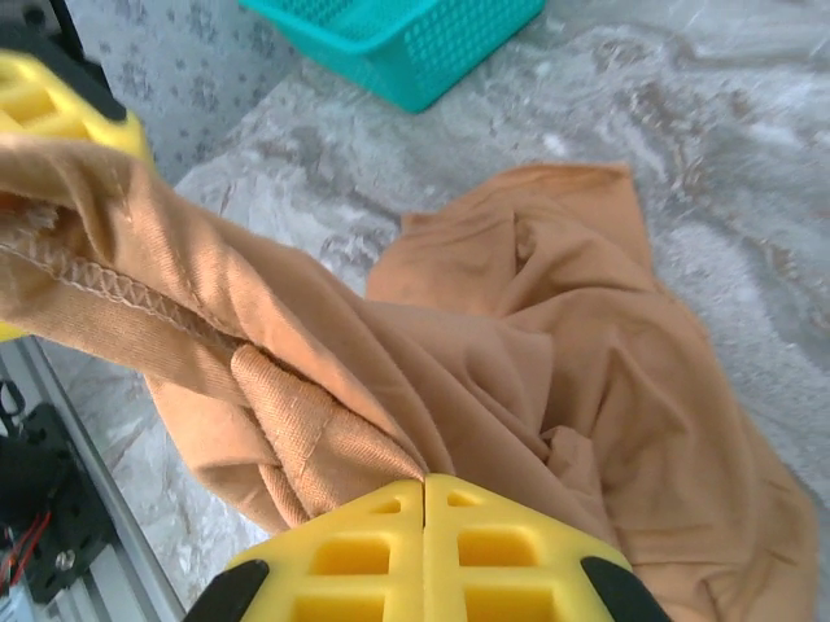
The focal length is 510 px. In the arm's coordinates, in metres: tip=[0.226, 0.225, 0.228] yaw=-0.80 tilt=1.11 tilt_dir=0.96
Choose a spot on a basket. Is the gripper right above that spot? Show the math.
Basket: pixel (405, 48)
Going straight down, the gripper lands at: (575, 612)
Gap right in the image ≈ -0.053 m
Gap up in the image ≈ 0.426 m
Image right, in the arm's axes = (cos(yaw), sin(yaw)) = (cos(-0.80), sin(-0.80)) = (0.697, -0.717)
Image up, in the arm's axes = (-sin(yaw), cos(yaw)) = (0.717, 0.697)
Move = gap right · image right + gap up · image up = -0.053 · (0.697, -0.717) + 0.426 · (0.717, 0.697) = (0.269, 0.335) m
Goal = tip + move = (0.226, 0.225) + (0.269, 0.335) = (0.495, 0.560) m
Length of the move = √(0.269² + 0.335²) = 0.430 m
Lined up (within 0.02 m)? 0.430 ≥ 0.02, so no
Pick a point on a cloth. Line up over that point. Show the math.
Cloth: pixel (516, 284)
Going straight down, the gripper lands at: (575, 612)
Gap right in the image ≈ 0.002 m
Gap up in the image ≈ 0.180 m
Image right, in the arm's axes = (cos(yaw), sin(yaw)) = (cos(-0.80), sin(-0.80)) = (0.697, -0.717)
Image up, in the arm's axes = (-sin(yaw), cos(yaw)) = (0.717, 0.697)
Move = gap right · image right + gap up · image up = 0.002 · (0.697, -0.717) + 0.180 · (0.717, 0.697) = (0.130, 0.124) m
Goal = tip + move = (0.226, 0.225) + (0.130, 0.124) = (0.356, 0.349) m
Length of the move = √(0.130² + 0.124²) = 0.180 m
Lined up before the move (within 0.02 m)? 0.180 ≥ 0.02, so no
